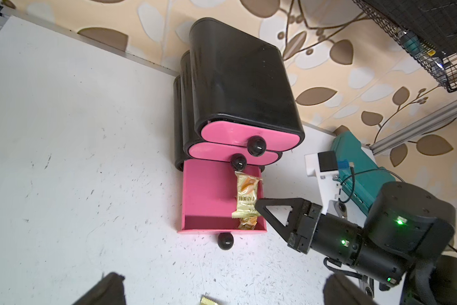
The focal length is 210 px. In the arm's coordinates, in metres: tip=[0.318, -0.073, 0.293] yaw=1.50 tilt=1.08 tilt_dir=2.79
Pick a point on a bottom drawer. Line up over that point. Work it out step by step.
Bottom drawer: pixel (209, 177)
Going straight down, the gripper lands at: (139, 293)
Gap right in the image ≈ 0.095 m
Gap up in the image ≈ 0.195 m
Image right, in the arm's axes = (cos(yaw), sin(yaw)) = (cos(1.50), sin(1.50)) = (0.071, 0.997)
Image up, in the arm's axes = (-sin(yaw), cos(yaw)) = (-0.997, 0.071)
Move = gap right * image right + gap up * image up = 0.095 * (0.071, 0.997) + 0.195 * (-0.997, 0.071) = (-0.188, 0.109) m
Target = tip + move = (0.318, -0.073) + (-0.188, 0.109) = (0.130, 0.036) m
Length of the move = sqrt((-0.188)^2 + 0.109^2) = 0.217 m
Lined up before the move (within 0.02 m)? 0.217 >= 0.02, so no
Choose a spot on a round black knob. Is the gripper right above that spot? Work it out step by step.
Round black knob: pixel (257, 146)
Going straight down, the gripper lands at: (139, 293)
Gap right in the image ≈ 0.116 m
Gap up in the image ≈ 0.186 m
Image right, in the arm's axes = (cos(yaw), sin(yaw)) = (cos(1.50), sin(1.50)) = (0.071, 0.997)
Image up, in the arm's axes = (-sin(yaw), cos(yaw)) = (-0.997, 0.071)
Move = gap right * image right + gap up * image up = 0.116 * (0.071, 0.997) + 0.186 * (-0.997, 0.071) = (-0.177, 0.129) m
Target = tip + move = (0.318, -0.073) + (-0.177, 0.129) = (0.141, 0.056) m
Length of the move = sqrt((-0.177)^2 + 0.129^2) = 0.219 m
Lined up (within 0.02 m)? 0.219 >= 0.02, so no
